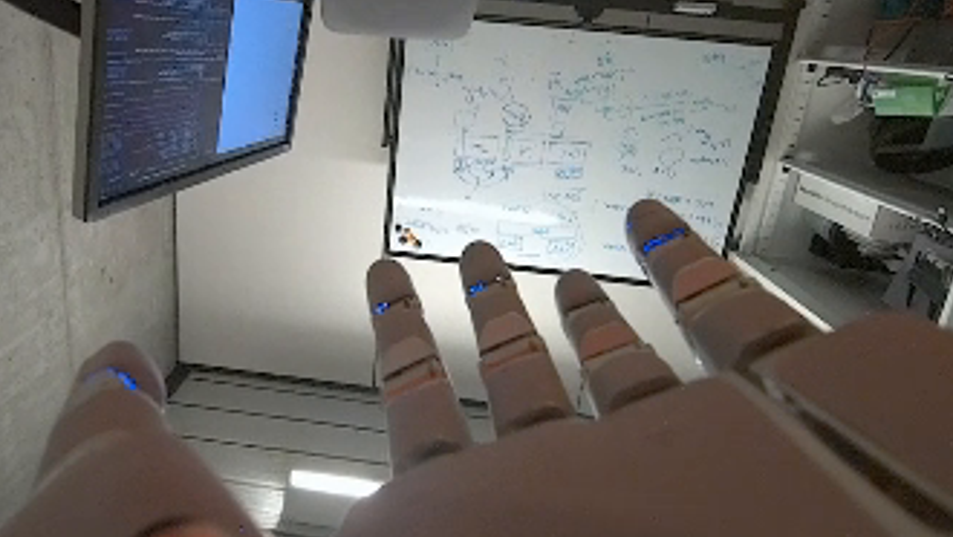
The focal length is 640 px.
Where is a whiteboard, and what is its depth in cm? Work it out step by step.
Pixel: (561, 122)
Edge pixels: (395, 136), (743, 166)
Size in pixels = sqrt((743 - 395)^2 + (166 - 136)^2) = 349 px
Physical size: about 115.2 cm
Distance = focal length * physical size / size in pixels = 640 * 115.2 / 349 = 211.3 cm
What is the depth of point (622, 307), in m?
2.562
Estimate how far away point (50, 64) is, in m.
1.764
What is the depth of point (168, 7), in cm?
84.2
